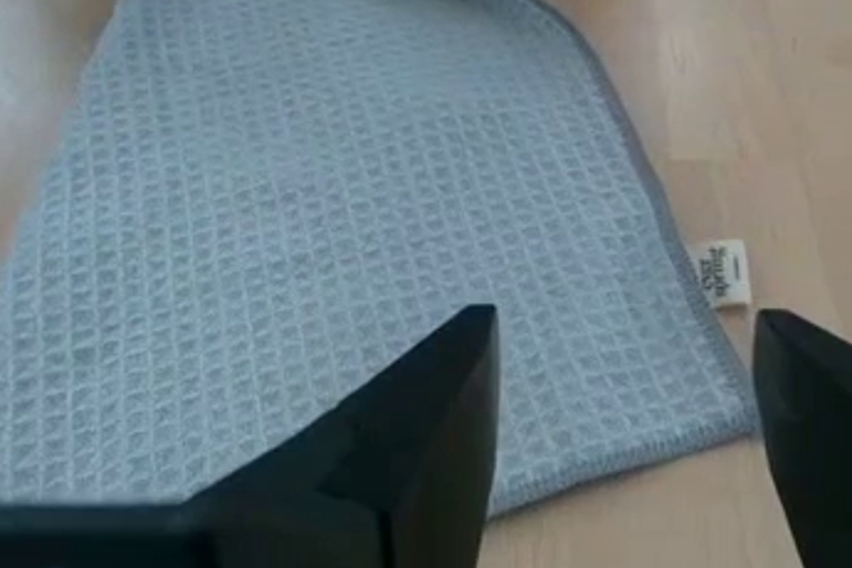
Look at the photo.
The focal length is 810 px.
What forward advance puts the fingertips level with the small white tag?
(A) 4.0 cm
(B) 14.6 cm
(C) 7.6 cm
B
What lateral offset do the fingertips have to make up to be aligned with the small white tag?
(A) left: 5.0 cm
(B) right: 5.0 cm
B
